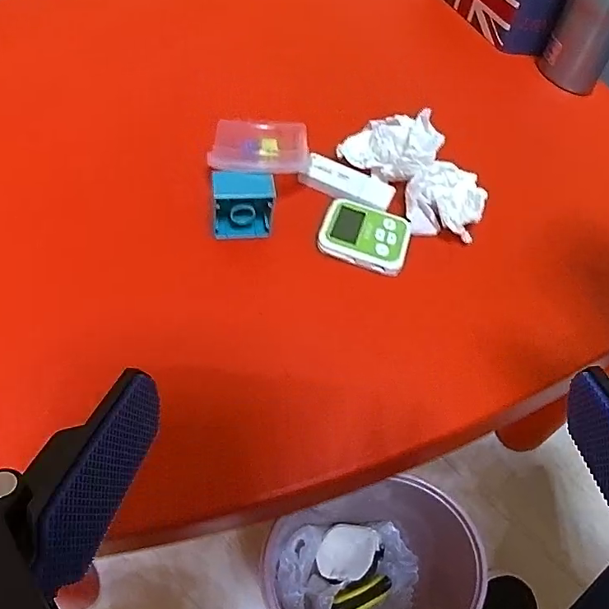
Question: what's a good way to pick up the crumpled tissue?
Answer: pinch it gently from above, since it's soft and squashes easily.

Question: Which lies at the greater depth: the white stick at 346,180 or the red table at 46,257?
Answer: From the camera's viewpoint, the farther of the white stick at 346,180 and the red table at 46,257 is the white stick.

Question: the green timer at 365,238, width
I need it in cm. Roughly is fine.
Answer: The green timer at 365,238 has a width of 5 centimetres.

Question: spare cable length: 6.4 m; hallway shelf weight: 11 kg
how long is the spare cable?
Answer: 6.4 m

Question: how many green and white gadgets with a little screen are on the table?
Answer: just one

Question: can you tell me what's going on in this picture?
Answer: a gripper is reaching over a red table with a few small items and some crumpled tissues on it, and there's a bin on the floor below.

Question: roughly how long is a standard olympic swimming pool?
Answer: 50 metres

